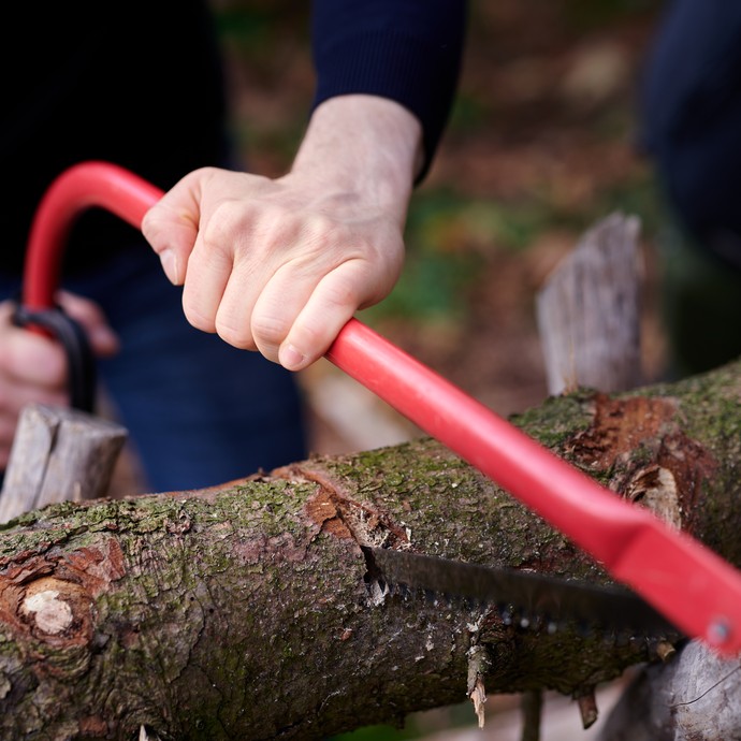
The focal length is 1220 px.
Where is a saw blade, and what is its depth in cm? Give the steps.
Position in the image: (520, 594)
Opposite edges: (367, 560), (679, 633)
Apparent size = sqrt((679 - 367)^2 + (633 - 560)^2) = 320 px
Real size ≈ 16.6 cm
Depth = focal length * real size / apparent size = 1220 * 16.6 / 320 = 63.3 cm
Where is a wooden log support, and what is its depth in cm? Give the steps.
Position in the image: (594, 310)
Opposite edges: (581, 386), (613, 214)
Apparent size = sqrt((613 - 581)^2 + (386 - 214)^2) = 175 px
Real size ≈ 12.3 cm
Depth = focal length * real size / apparent size = 1220 * 12.3 / 175 = 85.7 cm
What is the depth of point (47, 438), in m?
0.749
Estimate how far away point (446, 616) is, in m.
0.649
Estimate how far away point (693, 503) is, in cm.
69.0
